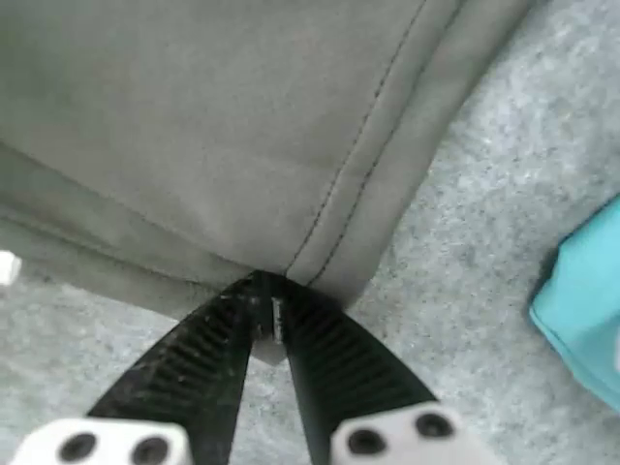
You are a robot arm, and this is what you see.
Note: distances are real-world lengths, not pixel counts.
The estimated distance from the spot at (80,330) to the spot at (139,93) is 0.08 metres.
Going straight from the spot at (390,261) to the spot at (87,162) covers 0.09 metres.
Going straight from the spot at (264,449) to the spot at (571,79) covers 0.15 metres.
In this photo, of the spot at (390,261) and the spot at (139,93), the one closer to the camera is the spot at (139,93).
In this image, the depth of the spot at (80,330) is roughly 0.14 metres.
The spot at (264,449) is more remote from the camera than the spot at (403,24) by 0.06 metres.
